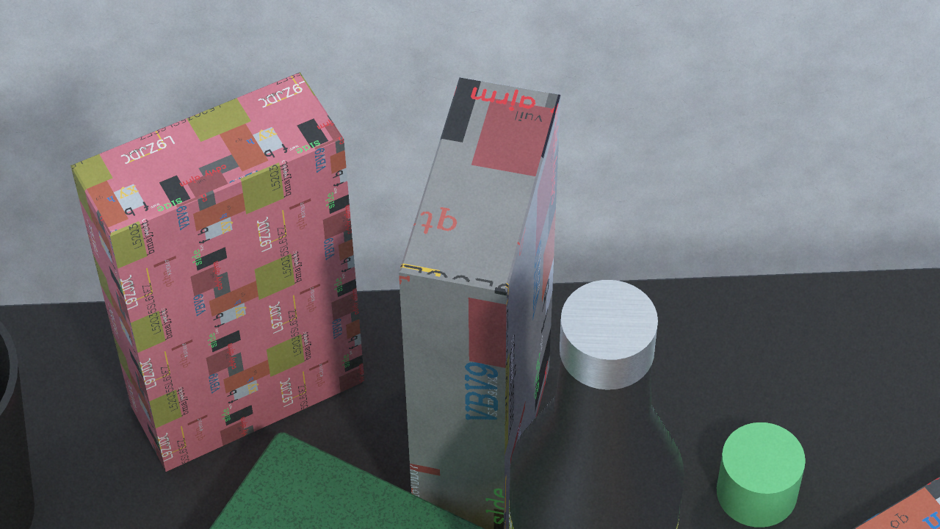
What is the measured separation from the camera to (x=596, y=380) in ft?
2.205

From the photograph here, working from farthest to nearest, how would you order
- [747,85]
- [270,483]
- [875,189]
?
1. [875,189]
2. [747,85]
3. [270,483]

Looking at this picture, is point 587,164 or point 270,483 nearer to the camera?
point 270,483

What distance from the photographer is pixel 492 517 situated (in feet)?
2.837

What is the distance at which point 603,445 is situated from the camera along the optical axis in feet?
2.301

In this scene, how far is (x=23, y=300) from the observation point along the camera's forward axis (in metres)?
1.504

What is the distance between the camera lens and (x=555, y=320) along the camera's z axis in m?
0.950

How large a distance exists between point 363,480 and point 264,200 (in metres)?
0.129

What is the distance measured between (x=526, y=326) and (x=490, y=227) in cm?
7.7

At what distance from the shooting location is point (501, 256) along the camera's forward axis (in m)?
0.744

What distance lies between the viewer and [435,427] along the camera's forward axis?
2.685 ft

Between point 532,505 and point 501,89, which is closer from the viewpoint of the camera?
point 532,505

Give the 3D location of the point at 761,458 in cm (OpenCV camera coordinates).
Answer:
(11.8, 7.8, 87.6)

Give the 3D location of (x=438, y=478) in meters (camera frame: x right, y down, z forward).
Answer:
(-0.013, 0.084, 0.850)

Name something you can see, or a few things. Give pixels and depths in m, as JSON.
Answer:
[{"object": "cylinder", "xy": [760, 474], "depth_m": 0.872}]

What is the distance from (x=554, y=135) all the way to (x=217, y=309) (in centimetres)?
15.1

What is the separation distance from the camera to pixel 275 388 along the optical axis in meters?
0.900

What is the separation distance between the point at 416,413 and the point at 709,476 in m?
0.153
